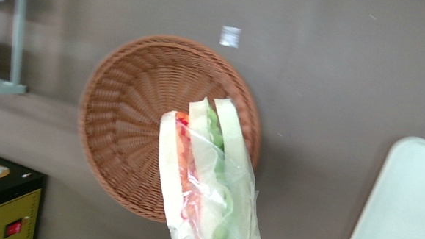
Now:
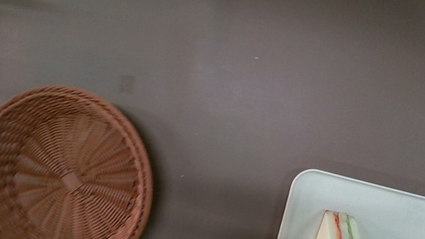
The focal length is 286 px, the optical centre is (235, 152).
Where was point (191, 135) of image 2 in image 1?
[294, 95]
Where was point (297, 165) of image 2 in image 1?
[398, 133]
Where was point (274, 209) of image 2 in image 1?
[367, 173]
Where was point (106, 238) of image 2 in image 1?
hidden
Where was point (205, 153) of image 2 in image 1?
[305, 114]
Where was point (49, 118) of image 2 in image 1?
[152, 68]
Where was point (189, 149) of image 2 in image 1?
[290, 109]
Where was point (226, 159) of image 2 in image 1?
[326, 122]
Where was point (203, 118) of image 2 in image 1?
[308, 78]
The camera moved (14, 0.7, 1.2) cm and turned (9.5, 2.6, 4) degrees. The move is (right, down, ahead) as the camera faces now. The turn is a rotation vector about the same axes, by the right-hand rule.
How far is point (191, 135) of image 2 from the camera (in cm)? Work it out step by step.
In image 1: (294, 95)
Lens distortion: small
Without the rotation = (294, 95) rotated by (-9.5, -2.6, -4) degrees = (277, 140)
Disparity in x = 277 - 191 = 86 px
Pixels from centre = 277 - 235 = 42 px
Depth = (focal length · move right - pixels from centre · move ahead) / disparity = (286 · 14 - 42 · 1.2) / 86 = (4004 - 50.4) / 86 = 3953.6 / 86 = 46.0 cm
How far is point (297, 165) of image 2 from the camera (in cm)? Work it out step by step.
In image 1: (398, 133)
Lens distortion: small
Without the rotation = (398, 133) rotated by (-9.5, -2.6, -4) degrees = (381, 170)
Disparity in x = 381 - 297 = 84 px
Pixels from centre = 381 - 235 = 146 px
Depth = (focal length · move right - pixels from centre · move ahead) / disparity = (286 · 14 - 146 · 1.2) / 84 = (4004 - 175.2) / 84 = 3828.8 / 84 = 45.6 cm
